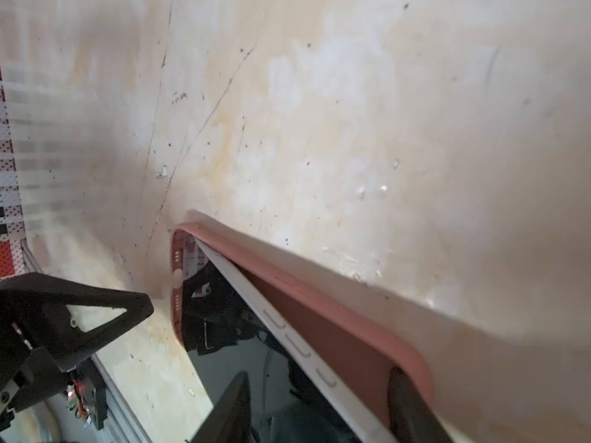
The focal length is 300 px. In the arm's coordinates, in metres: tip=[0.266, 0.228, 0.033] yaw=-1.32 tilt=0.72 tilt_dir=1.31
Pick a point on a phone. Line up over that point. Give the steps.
Phone: at (232, 345)
Where the gripper would land: (350, 355)
Error right in the picture ≈ -0.059 m
Error up in the picture ≈ -0.011 m (measured parallel to the ground, though from here the point appears above the landing spot)
Picture right, in the arm's axes = (cos(yaw), sin(yaw)) = (cos(-1.32), sin(-1.32)) = (0.248, -0.969)
Picture up, in the arm's axes = (-sin(yaw), cos(yaw)) = (0.969, 0.248)
Move = error right × picture right + error up × picture up = -0.059 × (0.248, -0.969) + (-0.011) × (0.969, 0.248) = (-0.025, 0.054) m
Target = tip + move = (0.266, 0.228) + (-0.025, 0.054) = (0.241, 0.282) m
Length of the move = √((-0.025)² + 0.054²) = 0.060 m
Lined up to begin with (within 0.02 m)? 0.060 ≥ 0.02, so no
